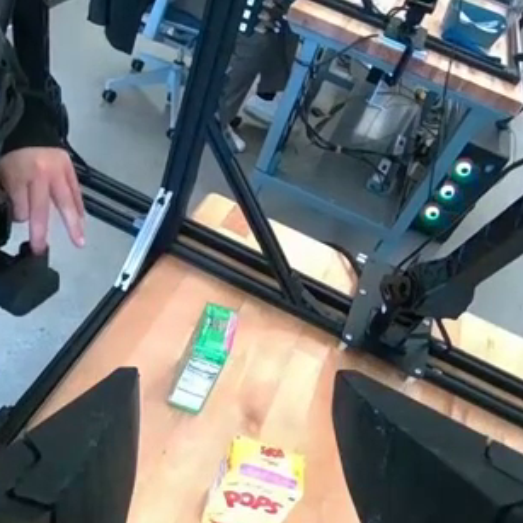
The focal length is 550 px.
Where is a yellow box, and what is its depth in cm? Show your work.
Pixel: (254, 493)
Opposite edges: (216, 478), (294, 503)
Size in the image = sqrt((294 - 216)^2 + (503 - 478)^2) = 82 px
Real size ≈ 7.6 cm
Depth = focal length * real size / size in the image = 550 * 7.6 / 82 = 51.0 cm
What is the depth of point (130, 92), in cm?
280.5
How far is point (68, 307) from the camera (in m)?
1.816
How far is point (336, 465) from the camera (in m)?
0.673
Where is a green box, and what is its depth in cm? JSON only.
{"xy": [213, 336], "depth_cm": 60.0}
